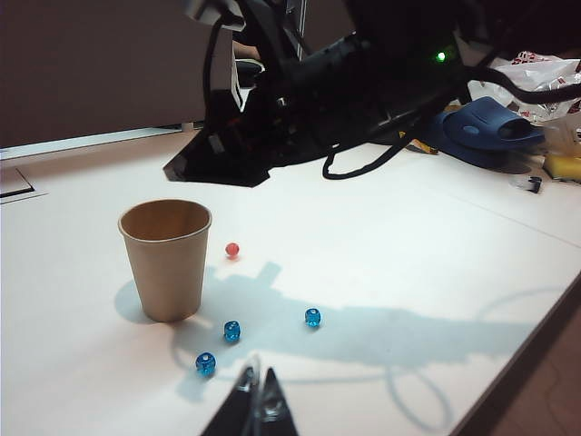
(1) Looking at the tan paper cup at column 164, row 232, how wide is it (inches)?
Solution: 2.4 in.
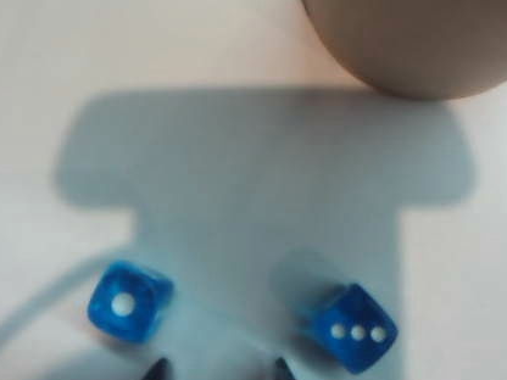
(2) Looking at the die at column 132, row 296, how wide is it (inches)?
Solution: 0.5 in.
